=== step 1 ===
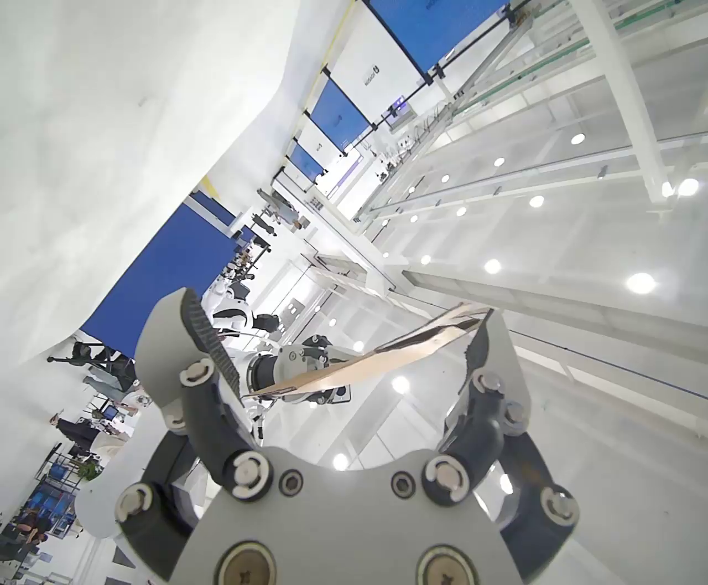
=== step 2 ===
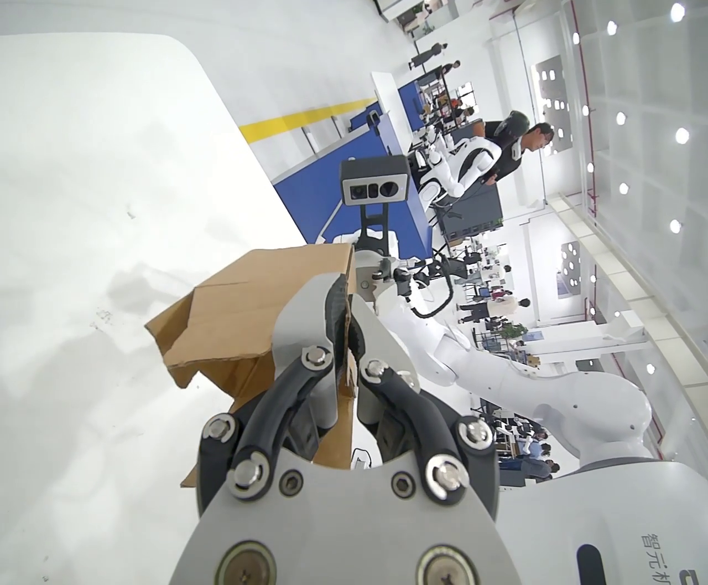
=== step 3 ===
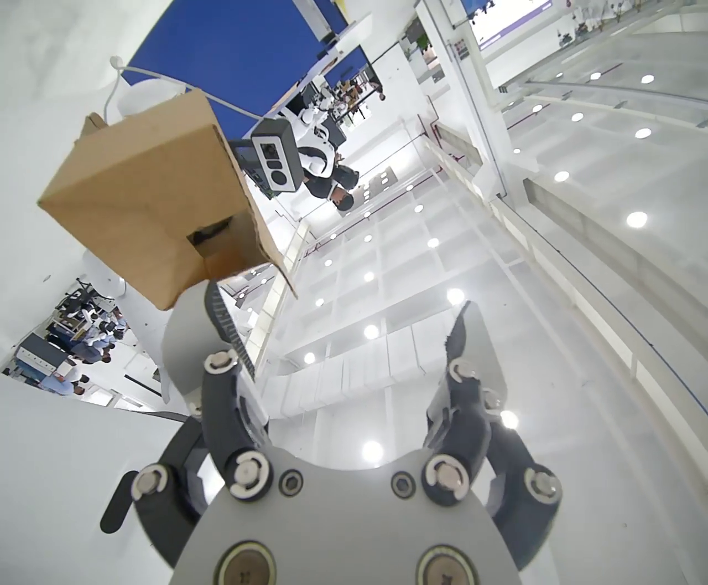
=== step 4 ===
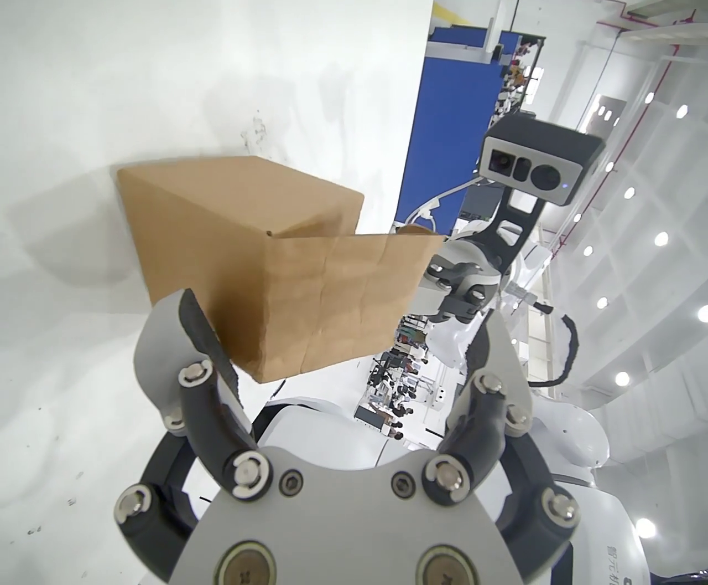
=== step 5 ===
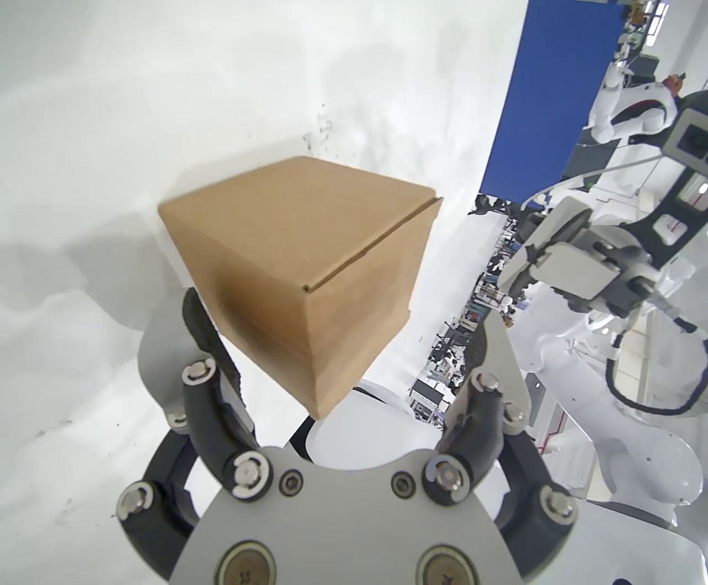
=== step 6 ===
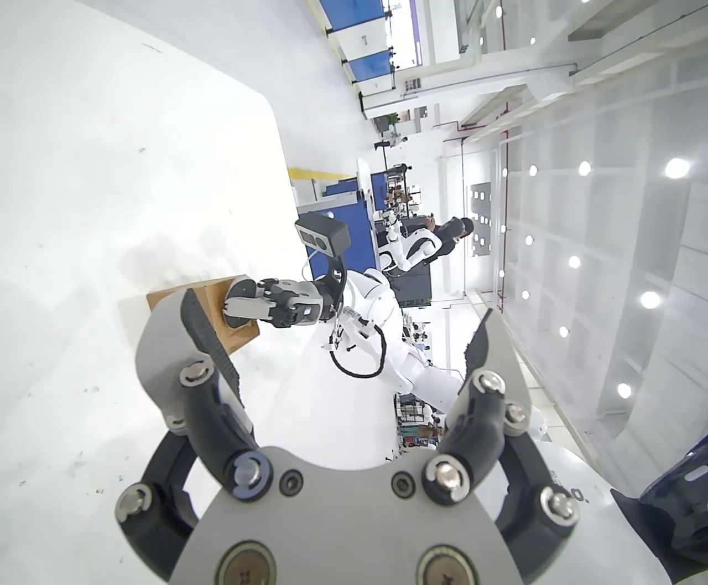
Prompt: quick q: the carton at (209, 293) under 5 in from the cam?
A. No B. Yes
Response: A

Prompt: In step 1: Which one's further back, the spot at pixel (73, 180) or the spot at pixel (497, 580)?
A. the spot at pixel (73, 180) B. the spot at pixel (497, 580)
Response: A

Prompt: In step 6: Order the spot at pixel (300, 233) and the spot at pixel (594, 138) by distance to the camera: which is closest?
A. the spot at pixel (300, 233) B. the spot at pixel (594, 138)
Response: A

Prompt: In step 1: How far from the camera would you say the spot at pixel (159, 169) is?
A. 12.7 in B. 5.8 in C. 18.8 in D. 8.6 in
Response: A

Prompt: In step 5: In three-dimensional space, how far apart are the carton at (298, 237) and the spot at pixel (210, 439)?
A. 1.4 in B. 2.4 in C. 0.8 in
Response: B

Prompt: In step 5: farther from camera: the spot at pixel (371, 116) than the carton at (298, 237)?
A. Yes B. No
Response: A

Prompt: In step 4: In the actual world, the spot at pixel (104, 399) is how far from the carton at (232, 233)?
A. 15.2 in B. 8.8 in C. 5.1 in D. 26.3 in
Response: C

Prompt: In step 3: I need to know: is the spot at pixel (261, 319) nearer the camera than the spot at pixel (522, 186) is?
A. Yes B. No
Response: B

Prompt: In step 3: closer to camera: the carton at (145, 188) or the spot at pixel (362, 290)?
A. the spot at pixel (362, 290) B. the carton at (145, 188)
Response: B

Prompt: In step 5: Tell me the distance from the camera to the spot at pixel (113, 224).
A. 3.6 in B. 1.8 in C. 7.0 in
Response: A

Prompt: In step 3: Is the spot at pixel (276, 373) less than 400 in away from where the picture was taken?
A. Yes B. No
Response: A

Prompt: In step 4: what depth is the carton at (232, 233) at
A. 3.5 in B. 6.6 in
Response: A

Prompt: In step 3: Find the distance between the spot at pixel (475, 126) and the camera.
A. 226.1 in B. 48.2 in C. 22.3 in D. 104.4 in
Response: A

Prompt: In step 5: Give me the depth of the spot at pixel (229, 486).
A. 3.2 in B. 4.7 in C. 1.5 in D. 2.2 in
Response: D

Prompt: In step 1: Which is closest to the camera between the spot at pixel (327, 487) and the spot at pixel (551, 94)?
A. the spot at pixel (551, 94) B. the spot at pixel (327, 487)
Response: B

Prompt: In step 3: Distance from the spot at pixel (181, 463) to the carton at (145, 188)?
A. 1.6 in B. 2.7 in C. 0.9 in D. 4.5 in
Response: D

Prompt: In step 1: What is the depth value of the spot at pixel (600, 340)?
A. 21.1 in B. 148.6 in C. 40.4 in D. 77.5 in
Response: B

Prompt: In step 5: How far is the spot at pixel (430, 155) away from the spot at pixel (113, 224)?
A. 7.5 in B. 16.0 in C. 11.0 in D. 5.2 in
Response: C

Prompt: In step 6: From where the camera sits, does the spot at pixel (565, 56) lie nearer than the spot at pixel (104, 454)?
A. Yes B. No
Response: B

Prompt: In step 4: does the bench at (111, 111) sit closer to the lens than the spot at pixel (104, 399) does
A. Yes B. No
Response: A

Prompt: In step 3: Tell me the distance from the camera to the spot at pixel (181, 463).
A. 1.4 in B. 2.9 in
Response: B

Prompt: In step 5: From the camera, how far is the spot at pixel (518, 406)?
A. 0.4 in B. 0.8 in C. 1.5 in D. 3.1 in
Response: D

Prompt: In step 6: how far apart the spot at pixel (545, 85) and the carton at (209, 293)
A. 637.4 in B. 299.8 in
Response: B

